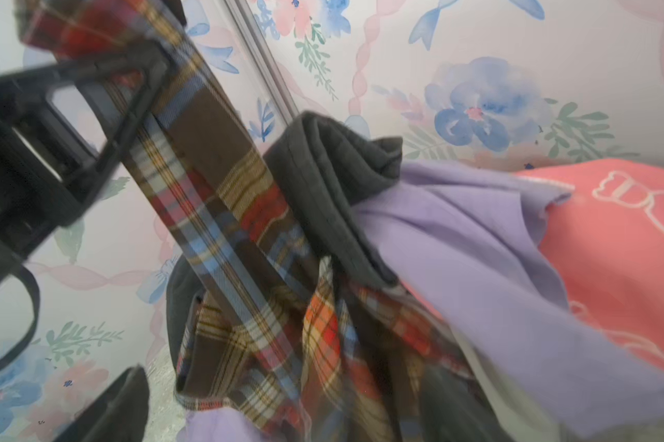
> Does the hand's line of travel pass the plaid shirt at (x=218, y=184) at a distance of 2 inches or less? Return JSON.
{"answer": true}
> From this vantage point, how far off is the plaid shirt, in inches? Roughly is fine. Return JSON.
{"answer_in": 7}
